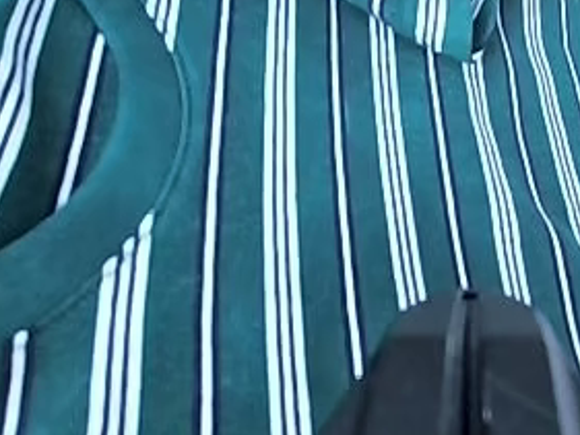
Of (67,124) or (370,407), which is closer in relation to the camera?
(370,407)

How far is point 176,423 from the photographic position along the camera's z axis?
14.6cm

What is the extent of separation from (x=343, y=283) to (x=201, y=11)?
10.9 centimetres

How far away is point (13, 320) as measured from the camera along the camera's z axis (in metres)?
0.150

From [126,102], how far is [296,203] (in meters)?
0.056

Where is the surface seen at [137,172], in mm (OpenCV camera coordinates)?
(-40, -12, 182)

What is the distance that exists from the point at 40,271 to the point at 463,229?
0.396 ft

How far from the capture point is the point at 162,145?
0.623 ft

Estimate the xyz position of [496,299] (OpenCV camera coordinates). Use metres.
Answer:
(0.028, 0.011, 0.080)

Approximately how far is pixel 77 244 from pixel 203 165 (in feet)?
0.137

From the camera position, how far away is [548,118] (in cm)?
24.6

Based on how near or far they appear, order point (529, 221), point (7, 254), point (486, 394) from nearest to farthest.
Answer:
point (486, 394)
point (7, 254)
point (529, 221)

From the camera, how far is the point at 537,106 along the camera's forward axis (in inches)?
9.78

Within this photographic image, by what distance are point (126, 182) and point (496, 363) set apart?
131mm

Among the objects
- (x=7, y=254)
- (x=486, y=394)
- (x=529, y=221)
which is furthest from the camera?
(x=529, y=221)

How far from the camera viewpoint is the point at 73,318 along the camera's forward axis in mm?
155

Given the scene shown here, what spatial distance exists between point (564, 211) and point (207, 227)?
0.130 m

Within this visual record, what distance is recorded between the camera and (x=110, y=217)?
0.172 m

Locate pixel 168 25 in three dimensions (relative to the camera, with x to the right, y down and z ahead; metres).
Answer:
(-0.037, -0.061, 0.219)

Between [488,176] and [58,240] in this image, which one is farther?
[488,176]

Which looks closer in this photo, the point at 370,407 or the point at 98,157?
the point at 370,407

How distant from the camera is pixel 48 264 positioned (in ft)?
0.524

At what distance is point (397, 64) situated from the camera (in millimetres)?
237
